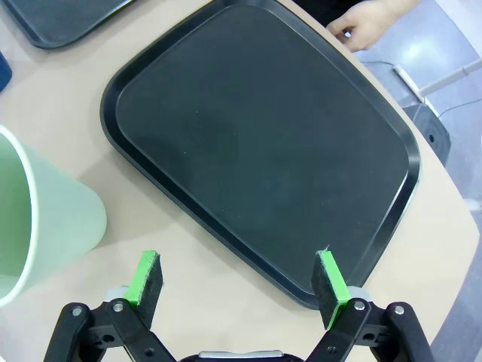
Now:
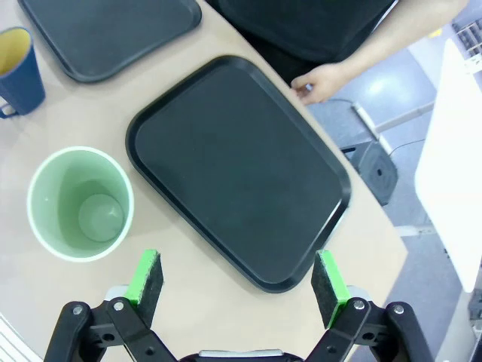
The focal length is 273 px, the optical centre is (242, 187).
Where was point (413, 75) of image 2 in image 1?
[450, 34]
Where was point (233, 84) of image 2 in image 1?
[249, 25]
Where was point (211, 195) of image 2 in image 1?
[227, 176]
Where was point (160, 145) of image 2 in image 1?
[150, 112]
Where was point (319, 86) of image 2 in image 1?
[361, 28]
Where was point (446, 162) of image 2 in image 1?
out of view
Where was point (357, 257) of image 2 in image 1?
[428, 247]
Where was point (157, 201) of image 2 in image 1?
[149, 191]
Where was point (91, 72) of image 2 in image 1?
[62, 36]
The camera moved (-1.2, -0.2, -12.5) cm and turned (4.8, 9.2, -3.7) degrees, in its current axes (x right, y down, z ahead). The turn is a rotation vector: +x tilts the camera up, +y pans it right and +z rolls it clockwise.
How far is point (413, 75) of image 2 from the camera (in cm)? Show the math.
Match in image 1: (450, 34)
Lens distortion: too large to triangulate
Depth by eye ~ 227.3 cm
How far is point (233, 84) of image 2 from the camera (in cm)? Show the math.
Match in image 1: (249, 25)
Lens distortion: too large to triangulate
Depth by eye ~ 42.8 cm
